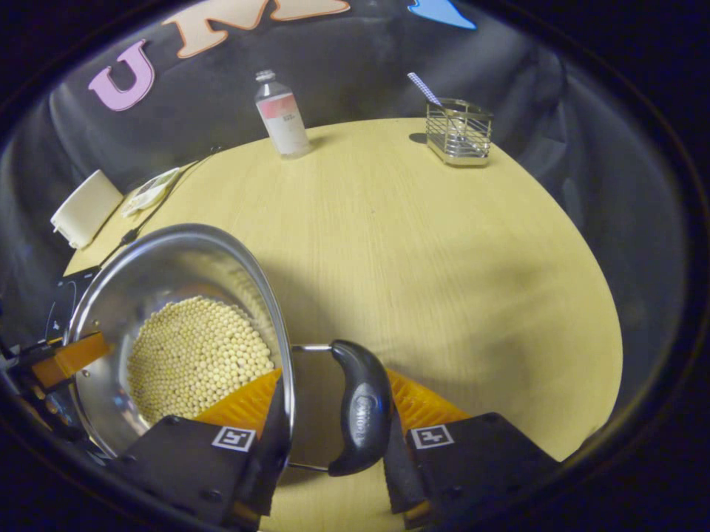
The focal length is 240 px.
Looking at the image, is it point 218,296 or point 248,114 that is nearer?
point 218,296

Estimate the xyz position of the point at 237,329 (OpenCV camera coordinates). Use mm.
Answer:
(-95, 59, 168)

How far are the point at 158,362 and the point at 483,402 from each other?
0.281 metres

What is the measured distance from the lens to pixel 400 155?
1.054 ft

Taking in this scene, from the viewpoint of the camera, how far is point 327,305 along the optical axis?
0.187 m

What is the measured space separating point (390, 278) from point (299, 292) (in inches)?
3.11

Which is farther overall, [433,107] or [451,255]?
[433,107]

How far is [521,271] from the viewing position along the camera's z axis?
0.185 meters

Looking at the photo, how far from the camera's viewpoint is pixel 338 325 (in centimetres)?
17.6

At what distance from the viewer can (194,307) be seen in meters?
0.182

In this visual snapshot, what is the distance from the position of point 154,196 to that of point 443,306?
21.07 inches

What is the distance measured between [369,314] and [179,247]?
168mm

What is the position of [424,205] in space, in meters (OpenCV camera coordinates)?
(0.077, -0.075, 0.247)

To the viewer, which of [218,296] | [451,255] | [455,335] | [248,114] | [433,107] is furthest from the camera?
[248,114]

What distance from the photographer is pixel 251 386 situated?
3.91 inches

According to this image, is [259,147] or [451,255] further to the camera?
[259,147]

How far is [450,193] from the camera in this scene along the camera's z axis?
0.256 meters

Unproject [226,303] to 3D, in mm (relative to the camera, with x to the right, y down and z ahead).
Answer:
(-111, 37, 181)

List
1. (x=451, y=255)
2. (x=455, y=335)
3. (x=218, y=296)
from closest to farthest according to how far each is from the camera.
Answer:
(x=455, y=335) < (x=218, y=296) < (x=451, y=255)

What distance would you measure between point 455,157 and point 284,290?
0.290 meters

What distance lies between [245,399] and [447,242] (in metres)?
0.212

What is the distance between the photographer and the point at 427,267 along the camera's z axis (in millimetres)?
199

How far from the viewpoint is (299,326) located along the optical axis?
17.8 cm
